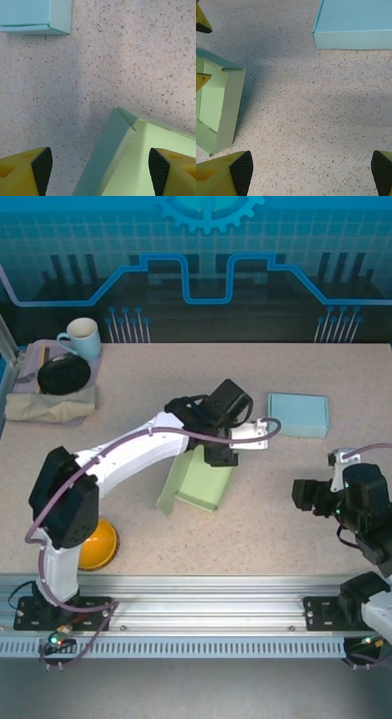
the green box seen at x=215, y=106 approach depth from the gripper tips: 19.2cm
sideways alignment to the green box seen at x=215, y=106: left 17.9cm
